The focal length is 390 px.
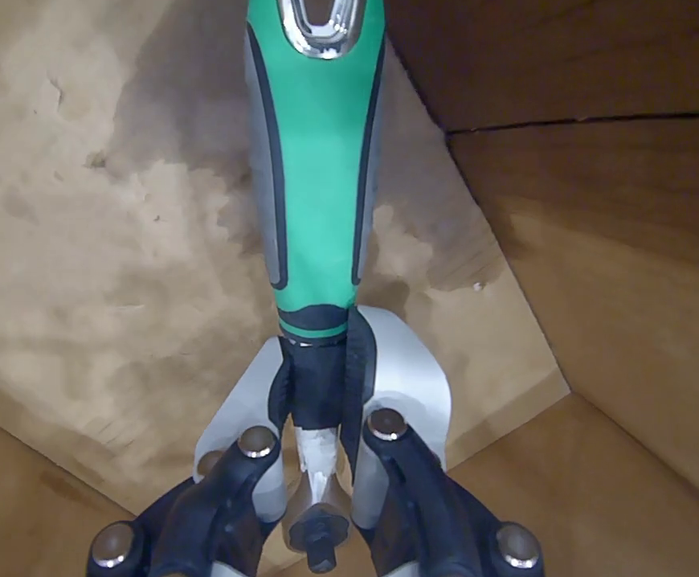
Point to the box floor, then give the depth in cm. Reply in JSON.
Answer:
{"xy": [32, 161], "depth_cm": 12.4}

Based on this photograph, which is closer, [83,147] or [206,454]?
[206,454]

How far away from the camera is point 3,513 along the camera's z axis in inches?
5.20

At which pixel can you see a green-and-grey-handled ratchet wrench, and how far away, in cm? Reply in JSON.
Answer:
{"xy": [317, 161], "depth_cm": 8.6}

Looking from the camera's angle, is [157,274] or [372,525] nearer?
[372,525]

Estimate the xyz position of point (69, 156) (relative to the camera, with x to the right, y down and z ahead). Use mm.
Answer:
(-94, -44, 126)

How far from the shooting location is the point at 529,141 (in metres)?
0.10

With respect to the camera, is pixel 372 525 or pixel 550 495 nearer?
pixel 372 525

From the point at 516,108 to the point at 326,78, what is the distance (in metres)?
0.05

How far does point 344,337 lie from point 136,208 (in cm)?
8.9

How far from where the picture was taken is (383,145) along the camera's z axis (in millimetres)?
143

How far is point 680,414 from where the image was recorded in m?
0.12

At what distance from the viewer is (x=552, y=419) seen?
0.19m

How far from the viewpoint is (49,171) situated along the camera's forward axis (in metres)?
0.13

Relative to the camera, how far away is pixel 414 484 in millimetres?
73

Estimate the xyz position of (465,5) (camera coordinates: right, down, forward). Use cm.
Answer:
(2.6, -6.4, 9.1)

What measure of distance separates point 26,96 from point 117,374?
0.10 meters

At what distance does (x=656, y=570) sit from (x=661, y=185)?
0.448 feet

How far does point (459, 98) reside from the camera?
0.12m
